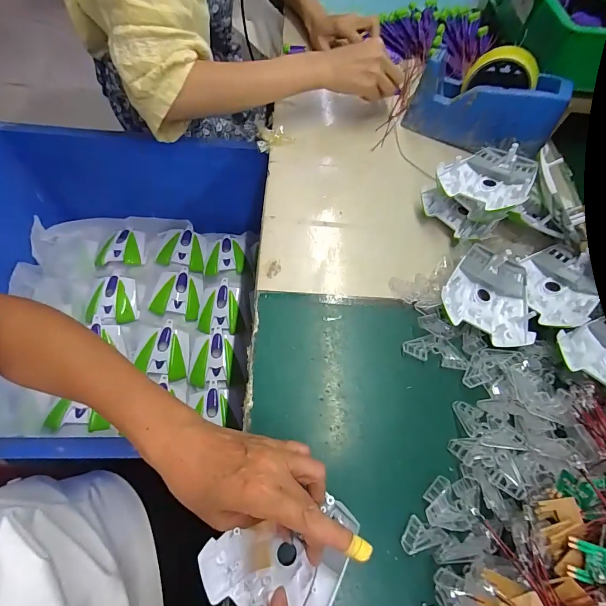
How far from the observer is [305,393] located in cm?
34.1

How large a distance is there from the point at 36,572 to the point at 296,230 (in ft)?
1.338

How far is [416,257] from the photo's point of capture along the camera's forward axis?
16.59 inches

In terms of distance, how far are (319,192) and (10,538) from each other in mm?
478

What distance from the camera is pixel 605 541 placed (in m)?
0.239

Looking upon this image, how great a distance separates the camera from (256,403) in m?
0.334

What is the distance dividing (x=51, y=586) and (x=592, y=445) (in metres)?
0.473

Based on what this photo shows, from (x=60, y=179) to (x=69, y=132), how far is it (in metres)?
0.100

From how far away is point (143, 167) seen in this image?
61.7cm

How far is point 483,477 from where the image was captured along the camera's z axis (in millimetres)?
303

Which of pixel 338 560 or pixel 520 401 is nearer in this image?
pixel 338 560

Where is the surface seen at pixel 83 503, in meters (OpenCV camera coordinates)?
(-0.242, 0.221, 0.375)

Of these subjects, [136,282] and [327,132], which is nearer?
[327,132]

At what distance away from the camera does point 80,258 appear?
684 millimetres

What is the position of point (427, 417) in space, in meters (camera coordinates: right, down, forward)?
(0.124, 0.113, 0.337)

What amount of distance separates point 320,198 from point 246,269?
273mm

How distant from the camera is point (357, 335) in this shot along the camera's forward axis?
14.77 inches

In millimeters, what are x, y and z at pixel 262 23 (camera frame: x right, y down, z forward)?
(-119, -819, 995)

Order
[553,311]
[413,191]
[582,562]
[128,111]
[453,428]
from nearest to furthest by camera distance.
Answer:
[582,562], [453,428], [553,311], [413,191], [128,111]

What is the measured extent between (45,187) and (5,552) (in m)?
0.583

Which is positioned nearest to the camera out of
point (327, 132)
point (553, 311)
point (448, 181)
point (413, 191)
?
point (553, 311)

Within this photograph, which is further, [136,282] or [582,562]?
[136,282]

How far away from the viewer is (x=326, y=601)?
0.255 meters
